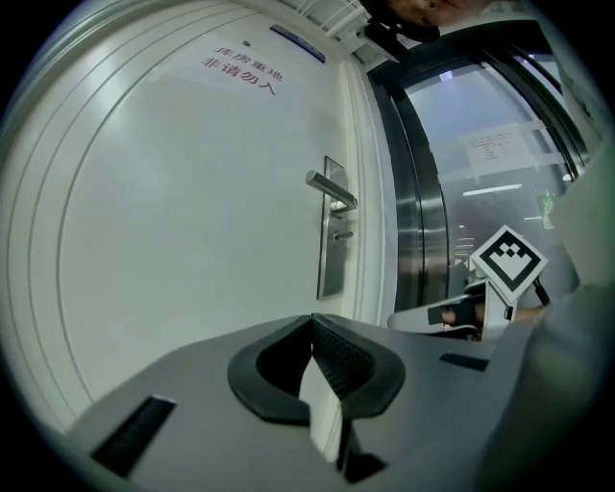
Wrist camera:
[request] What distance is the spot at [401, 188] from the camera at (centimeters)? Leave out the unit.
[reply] 52.0
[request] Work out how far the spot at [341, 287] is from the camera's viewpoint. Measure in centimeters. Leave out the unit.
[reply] 32.0
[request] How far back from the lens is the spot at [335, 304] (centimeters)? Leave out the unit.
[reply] 31.2
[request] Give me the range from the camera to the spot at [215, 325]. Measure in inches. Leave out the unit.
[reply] 6.5
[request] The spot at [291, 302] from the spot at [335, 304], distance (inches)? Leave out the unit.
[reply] 4.7
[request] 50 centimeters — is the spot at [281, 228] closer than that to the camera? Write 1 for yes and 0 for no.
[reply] 1
